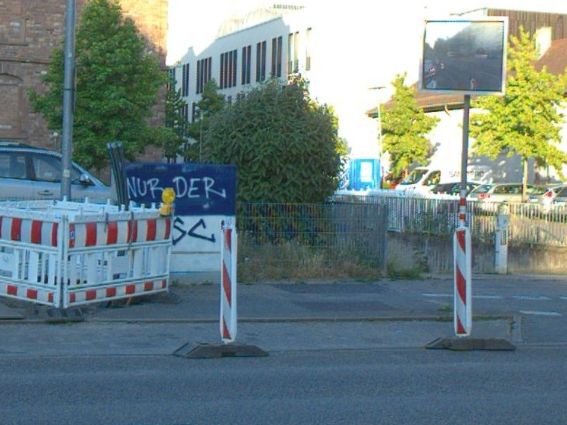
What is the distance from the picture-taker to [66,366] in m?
10.3

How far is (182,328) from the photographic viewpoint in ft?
43.6

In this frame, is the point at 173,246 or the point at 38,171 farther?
the point at 38,171

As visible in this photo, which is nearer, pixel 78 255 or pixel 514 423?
pixel 514 423

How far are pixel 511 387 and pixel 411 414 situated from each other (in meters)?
1.73

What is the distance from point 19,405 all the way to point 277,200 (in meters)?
12.4

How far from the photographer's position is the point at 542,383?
999cm

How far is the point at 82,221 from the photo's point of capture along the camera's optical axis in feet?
46.2

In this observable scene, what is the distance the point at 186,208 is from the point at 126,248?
2.85 metres

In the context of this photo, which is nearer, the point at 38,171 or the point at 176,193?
the point at 176,193

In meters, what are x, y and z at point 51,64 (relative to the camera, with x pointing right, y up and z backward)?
(-8.79, 5.35, -47.27)

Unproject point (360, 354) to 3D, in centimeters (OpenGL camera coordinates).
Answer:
(70, -123, -1165)

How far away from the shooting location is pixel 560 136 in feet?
185

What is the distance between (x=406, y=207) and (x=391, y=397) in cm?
2496

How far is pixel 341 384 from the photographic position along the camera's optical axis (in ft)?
31.5

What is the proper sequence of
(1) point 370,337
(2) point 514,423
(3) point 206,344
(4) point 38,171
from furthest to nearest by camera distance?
1. (4) point 38,171
2. (1) point 370,337
3. (3) point 206,344
4. (2) point 514,423

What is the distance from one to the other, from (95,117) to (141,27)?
9805 millimetres

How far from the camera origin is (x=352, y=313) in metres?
15.0

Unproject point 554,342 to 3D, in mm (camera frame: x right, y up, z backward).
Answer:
(2721, -1246, -13055)

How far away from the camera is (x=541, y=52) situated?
6819cm

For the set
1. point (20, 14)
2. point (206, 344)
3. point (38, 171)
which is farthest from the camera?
point (20, 14)

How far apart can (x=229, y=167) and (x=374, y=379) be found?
820 cm

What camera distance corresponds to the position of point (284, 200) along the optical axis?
2096 cm
